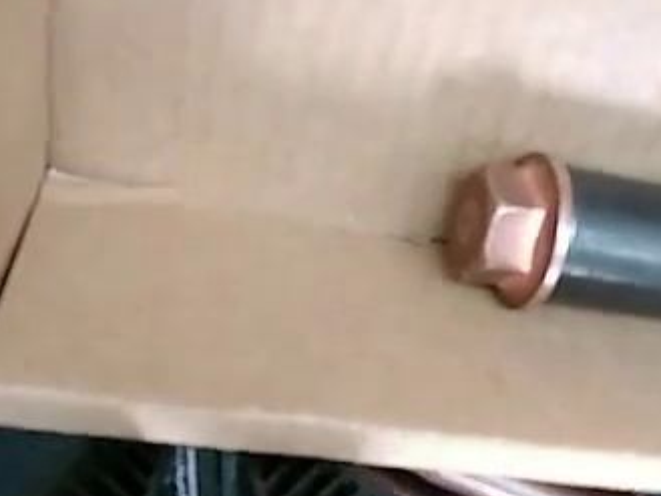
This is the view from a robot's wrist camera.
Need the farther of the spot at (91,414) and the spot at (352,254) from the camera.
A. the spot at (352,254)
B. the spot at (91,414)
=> A. the spot at (352,254)
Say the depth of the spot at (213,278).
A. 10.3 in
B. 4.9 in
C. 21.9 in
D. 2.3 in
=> B. 4.9 in
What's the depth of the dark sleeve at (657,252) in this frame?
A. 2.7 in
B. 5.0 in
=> B. 5.0 in
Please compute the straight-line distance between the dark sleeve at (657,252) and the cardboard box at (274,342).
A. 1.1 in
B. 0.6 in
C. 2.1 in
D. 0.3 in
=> C. 2.1 in
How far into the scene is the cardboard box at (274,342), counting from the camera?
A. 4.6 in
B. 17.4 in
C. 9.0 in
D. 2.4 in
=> A. 4.6 in
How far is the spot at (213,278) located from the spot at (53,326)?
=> 0.9 in.
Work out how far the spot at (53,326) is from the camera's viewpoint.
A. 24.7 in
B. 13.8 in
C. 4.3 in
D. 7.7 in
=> C. 4.3 in
